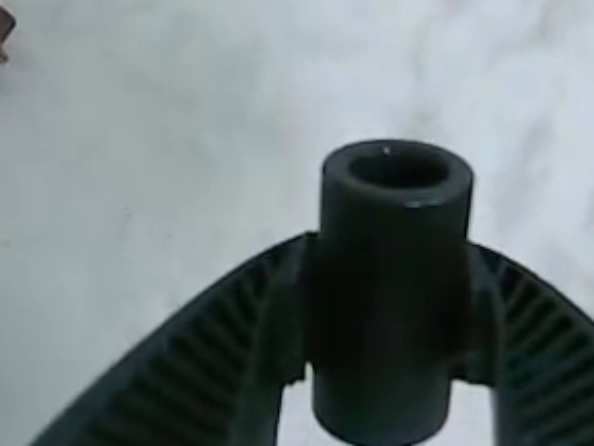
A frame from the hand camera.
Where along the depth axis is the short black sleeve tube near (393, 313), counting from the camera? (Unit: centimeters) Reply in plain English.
It's about 12.0cm away.
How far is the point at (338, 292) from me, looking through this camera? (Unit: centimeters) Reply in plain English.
It's about 12.3cm away.
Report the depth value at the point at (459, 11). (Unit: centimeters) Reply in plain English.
21.3cm or so.
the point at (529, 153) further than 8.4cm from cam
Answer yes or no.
yes
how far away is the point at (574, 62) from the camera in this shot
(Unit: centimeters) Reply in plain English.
That's 21.1cm.
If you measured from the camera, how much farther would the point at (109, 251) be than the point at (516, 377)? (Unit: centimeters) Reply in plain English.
Depth difference is 10.3cm.
